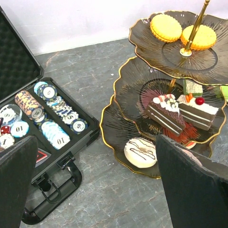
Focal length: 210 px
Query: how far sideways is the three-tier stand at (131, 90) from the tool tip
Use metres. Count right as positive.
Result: 0.064
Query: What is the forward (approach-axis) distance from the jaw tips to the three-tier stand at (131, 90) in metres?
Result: 0.191
